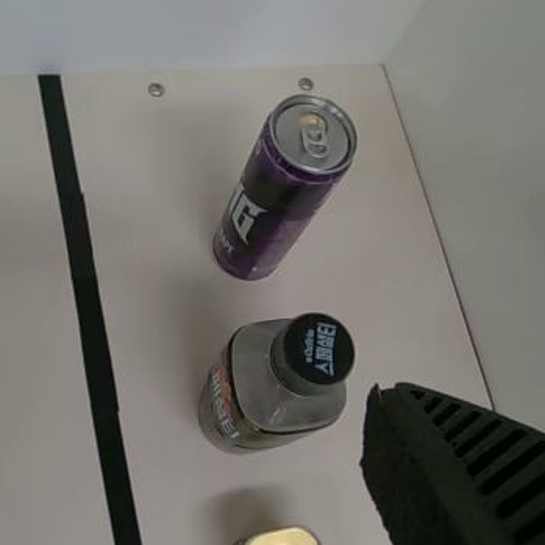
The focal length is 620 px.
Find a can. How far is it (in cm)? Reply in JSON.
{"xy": [308, 141], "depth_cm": 35.8}
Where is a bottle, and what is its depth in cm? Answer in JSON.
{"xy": [272, 391], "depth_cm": 32.6}
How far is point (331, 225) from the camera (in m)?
0.523
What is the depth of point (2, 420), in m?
0.427
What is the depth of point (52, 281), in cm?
46.2
